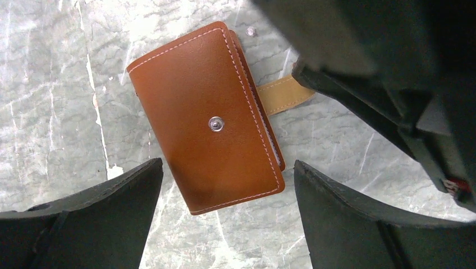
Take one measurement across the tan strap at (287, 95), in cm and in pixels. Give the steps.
Actual size ≈ 2.1 cm
Endpoints: (281, 78), (292, 107)
Apparent size = √((292 - 281)² + (107 - 78)²) = 31 px
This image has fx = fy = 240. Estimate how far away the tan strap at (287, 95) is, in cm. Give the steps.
Depth = focal length × actual size / apparent size = 240 × 2.1 / 31 = 16.3 cm
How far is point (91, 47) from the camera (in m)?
0.168
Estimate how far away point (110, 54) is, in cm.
16.9
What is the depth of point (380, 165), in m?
0.175
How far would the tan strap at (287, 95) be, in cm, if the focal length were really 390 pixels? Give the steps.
Depth = focal length × actual size / apparent size = 390 × 2.1 / 31 = 26.4 cm
